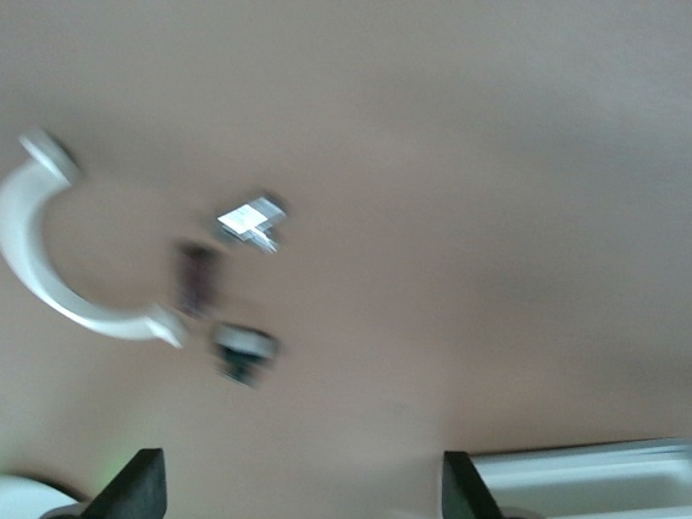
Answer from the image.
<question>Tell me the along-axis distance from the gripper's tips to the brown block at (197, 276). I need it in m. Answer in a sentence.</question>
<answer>Along the gripper's pointing direction, the brown block at (197, 276) lies ahead of the fingertips by 0.258 m.</answer>
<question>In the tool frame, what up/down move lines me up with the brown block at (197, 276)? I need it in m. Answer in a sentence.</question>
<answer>The TCP, moving up or down in the tool frame to center on the brown block at (197, 276), needs to go 0.059 m up.</answer>
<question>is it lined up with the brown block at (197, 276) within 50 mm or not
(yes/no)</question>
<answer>No</answer>
